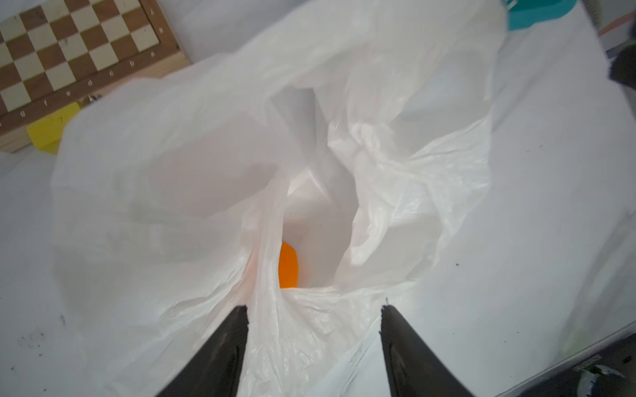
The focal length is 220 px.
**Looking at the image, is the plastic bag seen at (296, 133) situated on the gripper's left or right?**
Left for the plastic bag seen at (296, 133).

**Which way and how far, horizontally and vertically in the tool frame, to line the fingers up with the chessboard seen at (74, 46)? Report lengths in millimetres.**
It's 282 mm left and 115 mm up in the gripper's frame.

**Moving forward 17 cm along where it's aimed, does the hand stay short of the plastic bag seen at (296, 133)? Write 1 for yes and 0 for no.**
1

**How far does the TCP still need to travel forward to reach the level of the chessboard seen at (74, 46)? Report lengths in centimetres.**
25.1 cm ahead.

